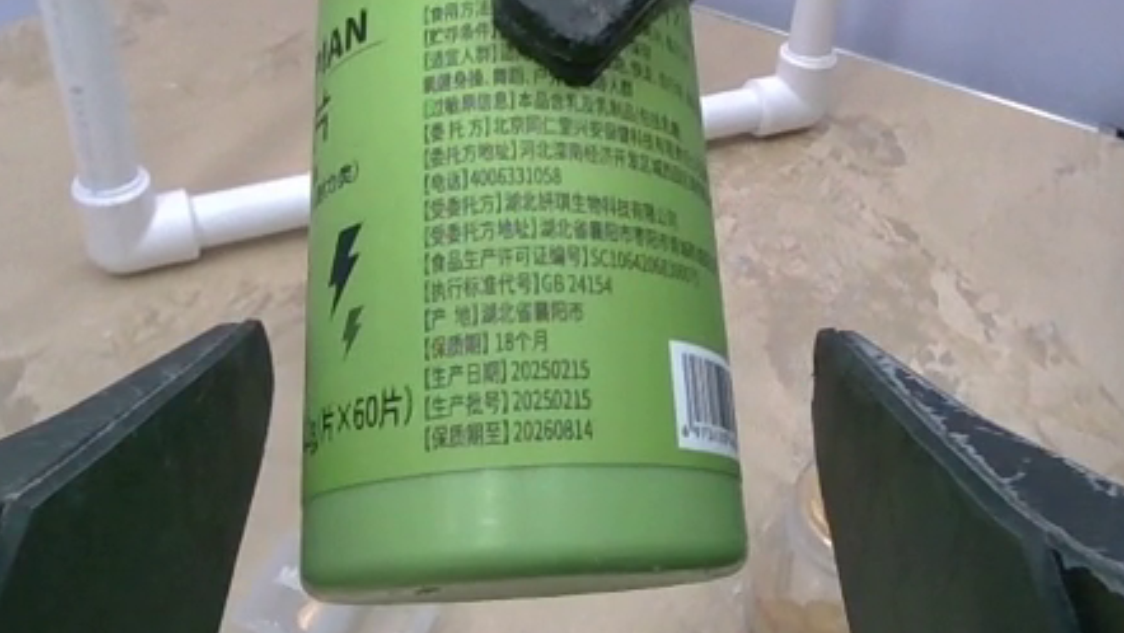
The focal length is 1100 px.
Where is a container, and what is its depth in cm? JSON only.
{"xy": [520, 453], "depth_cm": 10.7}
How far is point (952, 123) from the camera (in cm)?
67.5
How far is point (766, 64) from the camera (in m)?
0.724
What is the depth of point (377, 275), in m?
0.117
